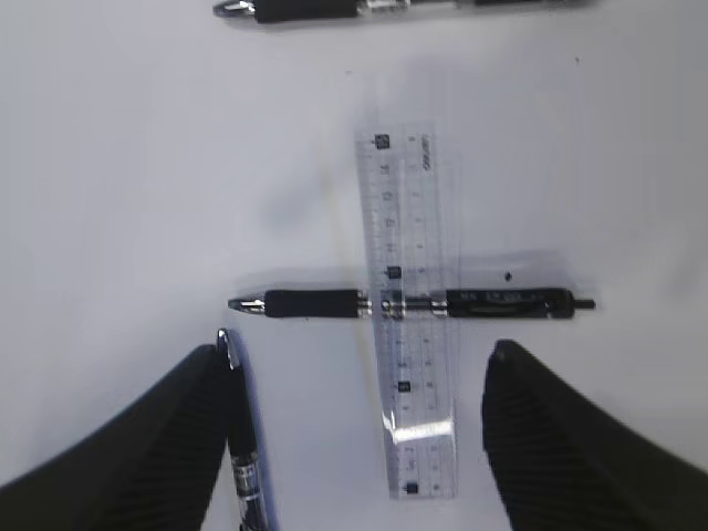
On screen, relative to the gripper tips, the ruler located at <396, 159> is higher.
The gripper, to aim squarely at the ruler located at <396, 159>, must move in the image up.
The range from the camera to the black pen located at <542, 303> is 21.3cm.
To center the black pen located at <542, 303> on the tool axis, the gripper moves 7.6cm to the right and 3.6cm down.
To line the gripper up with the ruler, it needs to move 1.8cm to the right.
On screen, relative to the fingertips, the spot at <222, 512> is lower.
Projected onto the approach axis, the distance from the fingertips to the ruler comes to 9.1cm.
